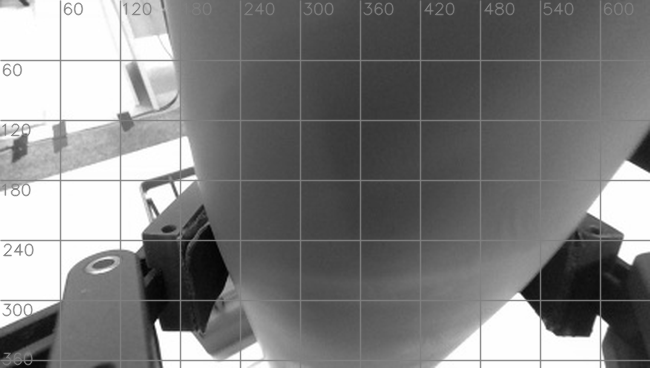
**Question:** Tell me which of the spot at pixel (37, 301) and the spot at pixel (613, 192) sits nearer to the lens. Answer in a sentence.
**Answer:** Looking at the spot at pixel (37, 301) and the spot at pixel (613, 192), the camera sits closer to the spot at pixel (37, 301).

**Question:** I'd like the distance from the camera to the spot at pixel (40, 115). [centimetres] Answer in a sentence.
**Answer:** Judging by eye, the spot at pixel (40, 115) is 152.4 centimeters from the camera.

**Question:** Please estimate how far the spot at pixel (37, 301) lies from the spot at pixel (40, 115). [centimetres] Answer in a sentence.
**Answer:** The distance separating the spot at pixel (37, 301) and the spot at pixel (40, 115) is roughly 170.3 centimeters.

